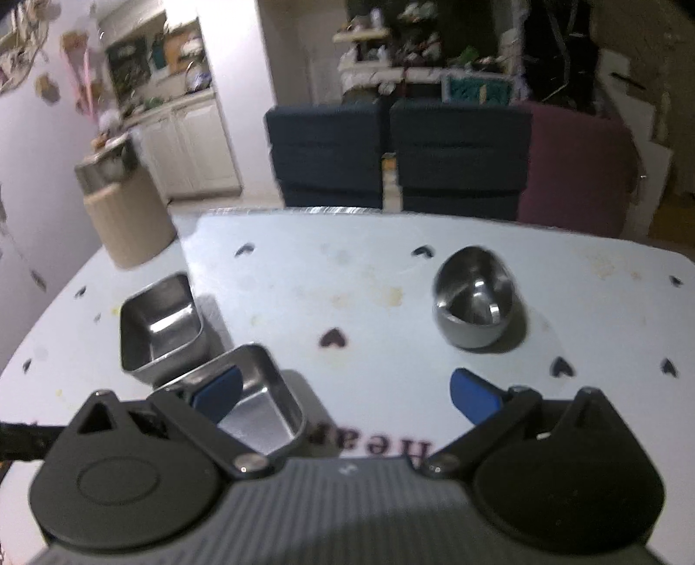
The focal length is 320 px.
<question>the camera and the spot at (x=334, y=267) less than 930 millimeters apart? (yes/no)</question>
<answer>Yes.</answer>
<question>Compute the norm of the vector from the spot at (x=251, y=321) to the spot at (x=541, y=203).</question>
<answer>Approximately 1594 millimeters.</answer>
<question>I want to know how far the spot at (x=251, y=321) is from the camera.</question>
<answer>Roughly 343 millimeters from the viewpoint.</answer>
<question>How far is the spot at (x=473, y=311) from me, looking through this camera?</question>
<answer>Looks like 299 millimeters.</answer>
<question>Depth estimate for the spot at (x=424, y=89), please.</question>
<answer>It's roughly 1446 millimeters from the lens.</answer>
